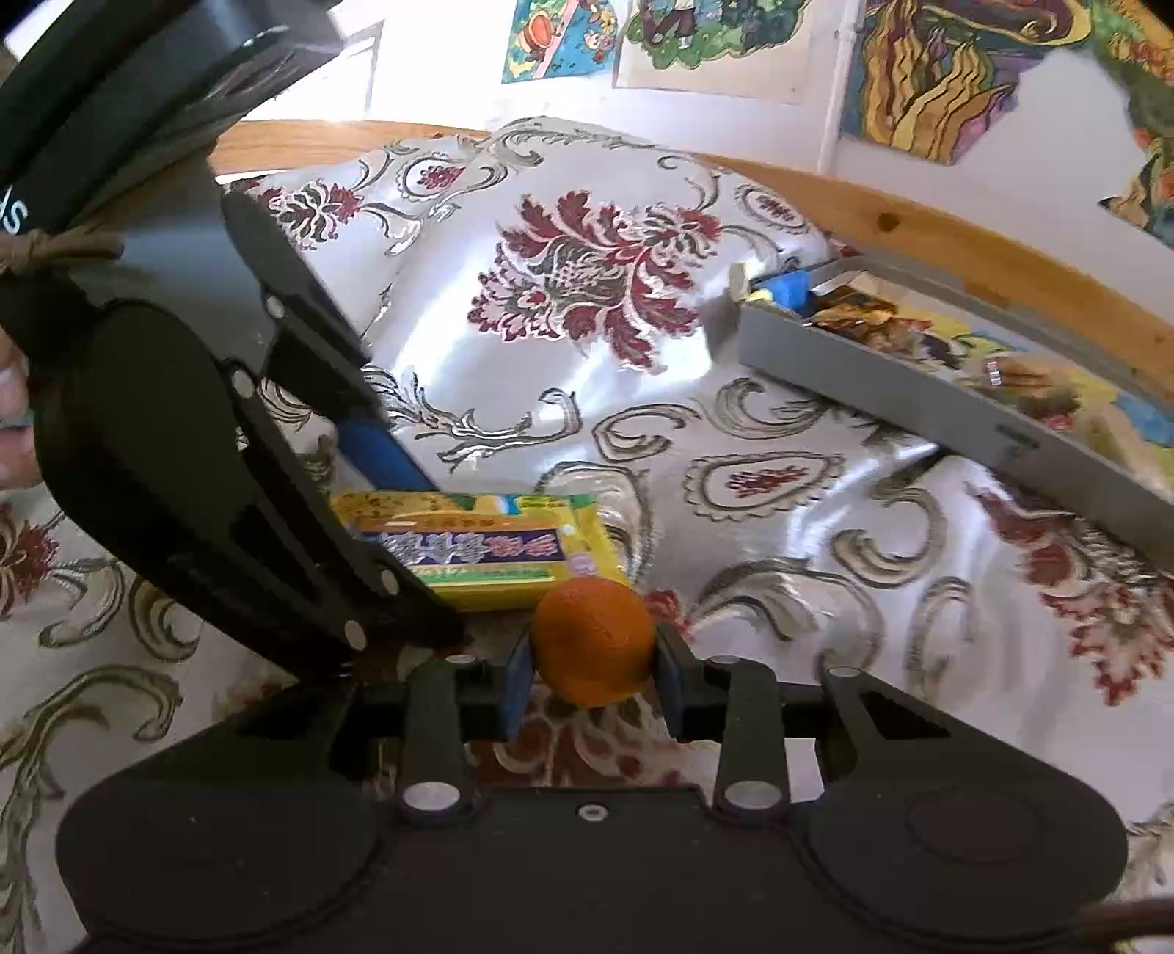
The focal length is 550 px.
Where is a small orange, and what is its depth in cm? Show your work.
Location: (593, 634)
Endpoints: (592, 576), (592, 707)
Span in pixels = 707 - 576 = 131 px
True span: about 3.4 cm
Distance = focal length * true span / span in pixels = 550 * 3.4 / 131 = 14.3 cm
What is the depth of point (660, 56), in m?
0.519
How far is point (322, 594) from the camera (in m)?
0.101
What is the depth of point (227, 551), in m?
0.079
